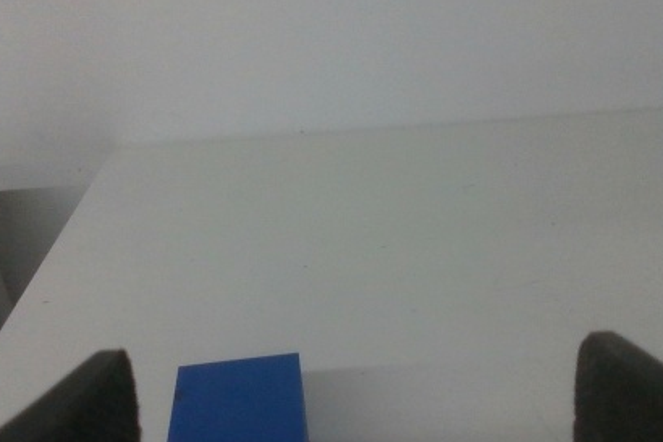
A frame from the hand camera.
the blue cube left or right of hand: left
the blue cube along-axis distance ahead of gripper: 123 millimetres
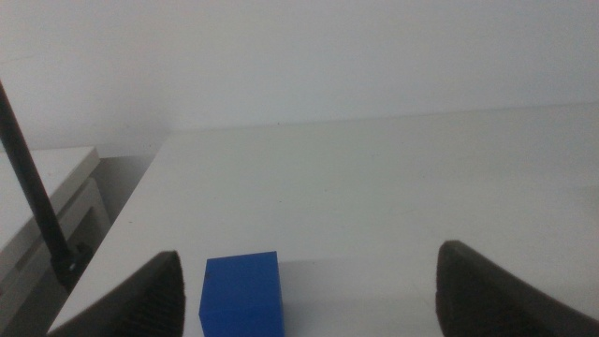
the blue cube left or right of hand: left
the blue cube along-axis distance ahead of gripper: 123 millimetres
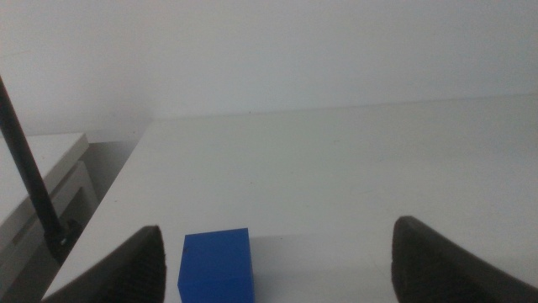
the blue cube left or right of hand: left
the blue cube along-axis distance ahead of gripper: 118 millimetres
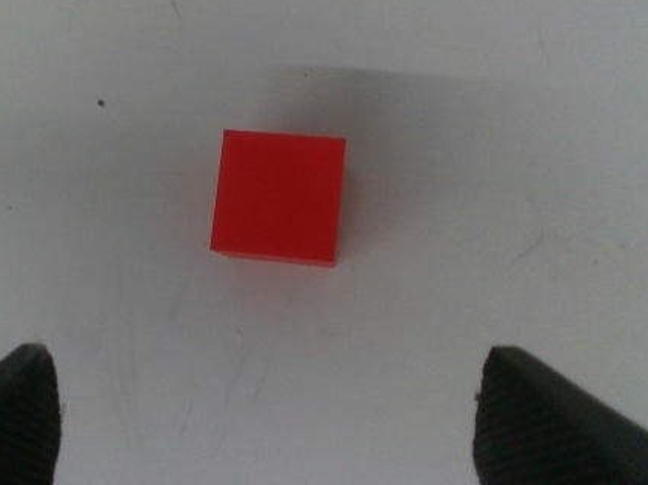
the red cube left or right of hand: right
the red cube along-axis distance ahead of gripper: 166 millimetres
